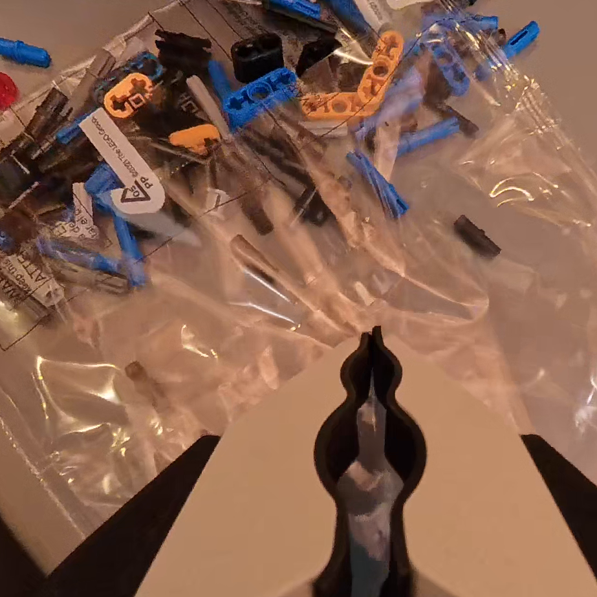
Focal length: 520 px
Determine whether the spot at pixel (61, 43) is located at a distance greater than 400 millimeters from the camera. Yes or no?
no
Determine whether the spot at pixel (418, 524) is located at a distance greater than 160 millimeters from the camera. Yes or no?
no
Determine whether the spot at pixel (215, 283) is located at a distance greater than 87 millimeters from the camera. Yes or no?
yes
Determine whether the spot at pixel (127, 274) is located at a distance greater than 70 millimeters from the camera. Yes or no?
yes
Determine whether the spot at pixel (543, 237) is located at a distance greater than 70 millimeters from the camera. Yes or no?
yes
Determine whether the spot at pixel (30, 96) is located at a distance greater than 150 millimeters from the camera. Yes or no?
yes
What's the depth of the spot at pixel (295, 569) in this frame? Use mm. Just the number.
65
